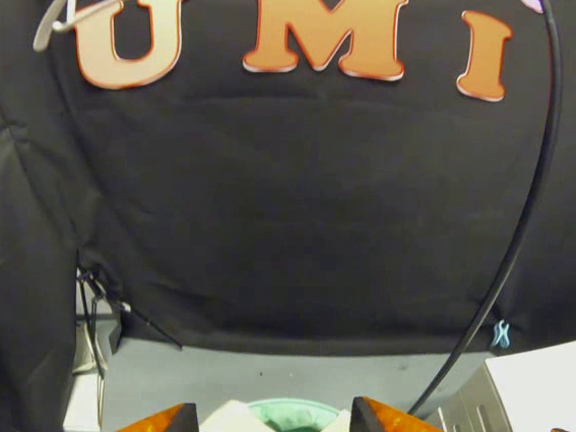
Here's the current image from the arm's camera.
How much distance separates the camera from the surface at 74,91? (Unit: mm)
710
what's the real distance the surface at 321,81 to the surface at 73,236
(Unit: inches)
37
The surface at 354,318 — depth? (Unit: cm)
113
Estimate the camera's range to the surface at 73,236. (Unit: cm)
93
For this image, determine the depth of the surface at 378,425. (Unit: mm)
106
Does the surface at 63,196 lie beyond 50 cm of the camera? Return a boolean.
True
